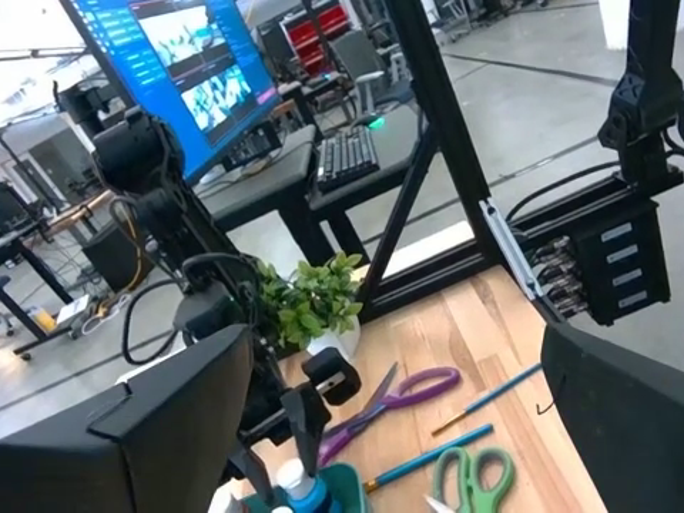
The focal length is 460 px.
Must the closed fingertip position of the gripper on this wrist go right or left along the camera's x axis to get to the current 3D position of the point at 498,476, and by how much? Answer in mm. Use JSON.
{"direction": "right", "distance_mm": 128}

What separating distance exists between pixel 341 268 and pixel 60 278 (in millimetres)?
5251

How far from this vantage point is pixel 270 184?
3.867 ft

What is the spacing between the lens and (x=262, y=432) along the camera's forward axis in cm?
44.3

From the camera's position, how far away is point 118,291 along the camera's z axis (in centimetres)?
462.2

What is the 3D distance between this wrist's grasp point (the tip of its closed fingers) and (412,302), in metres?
0.61

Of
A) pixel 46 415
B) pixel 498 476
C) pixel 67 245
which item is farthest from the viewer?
pixel 67 245

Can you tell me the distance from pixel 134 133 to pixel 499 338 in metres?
0.48

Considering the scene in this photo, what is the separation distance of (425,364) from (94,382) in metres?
3.25

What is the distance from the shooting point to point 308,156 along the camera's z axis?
1.27 metres

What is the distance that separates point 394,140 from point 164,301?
3.22m

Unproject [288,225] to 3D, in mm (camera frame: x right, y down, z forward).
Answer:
(-134, -77, 1177)

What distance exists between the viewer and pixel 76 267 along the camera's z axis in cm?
503.1

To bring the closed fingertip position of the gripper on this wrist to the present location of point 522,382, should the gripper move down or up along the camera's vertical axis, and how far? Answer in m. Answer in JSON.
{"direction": "down", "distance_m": 0.115}

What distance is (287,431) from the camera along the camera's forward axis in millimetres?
448

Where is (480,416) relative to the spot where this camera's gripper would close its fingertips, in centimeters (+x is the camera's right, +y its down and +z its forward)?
(13.1, 14.7, 36.5)

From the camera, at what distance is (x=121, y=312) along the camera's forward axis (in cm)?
419.0

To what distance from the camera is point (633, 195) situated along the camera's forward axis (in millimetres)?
648

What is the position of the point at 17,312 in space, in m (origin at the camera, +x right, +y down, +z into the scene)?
(-2.923, 0.508, 4.225)

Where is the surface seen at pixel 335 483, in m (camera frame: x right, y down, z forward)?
(-0.006, 0.214, 0.432)

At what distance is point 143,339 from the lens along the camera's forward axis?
11.385 ft

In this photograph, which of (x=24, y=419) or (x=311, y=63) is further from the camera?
(x=311, y=63)

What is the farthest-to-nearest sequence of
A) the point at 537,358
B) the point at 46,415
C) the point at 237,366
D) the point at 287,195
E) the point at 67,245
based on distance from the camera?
the point at 67,245 > the point at 46,415 > the point at 287,195 > the point at 537,358 > the point at 237,366

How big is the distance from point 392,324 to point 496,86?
4.41 metres

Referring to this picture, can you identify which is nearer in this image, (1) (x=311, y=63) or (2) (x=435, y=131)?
(2) (x=435, y=131)

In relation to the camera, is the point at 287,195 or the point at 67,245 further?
the point at 67,245

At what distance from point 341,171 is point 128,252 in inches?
163.00
